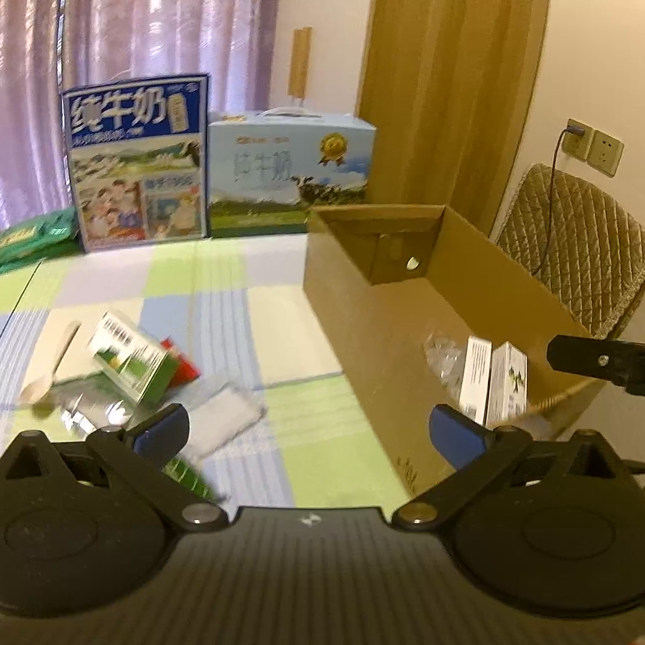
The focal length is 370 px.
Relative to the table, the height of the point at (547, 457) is 24.5 cm.
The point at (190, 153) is 15.6 cm above the table.
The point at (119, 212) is 6.9 cm above the table.
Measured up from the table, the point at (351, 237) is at 8.8 cm.
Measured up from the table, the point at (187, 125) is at 20.1 cm.
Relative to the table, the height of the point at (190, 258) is 0.0 cm.
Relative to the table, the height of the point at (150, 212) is 6.1 cm.
